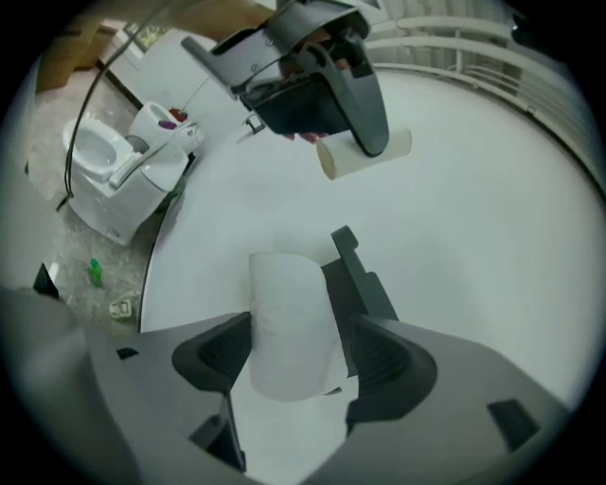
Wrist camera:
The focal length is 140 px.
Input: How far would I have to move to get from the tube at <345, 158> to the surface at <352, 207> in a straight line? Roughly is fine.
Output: 0.16 m
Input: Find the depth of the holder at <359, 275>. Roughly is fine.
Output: 0.12 m
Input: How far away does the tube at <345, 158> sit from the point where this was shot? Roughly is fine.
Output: 0.12 m
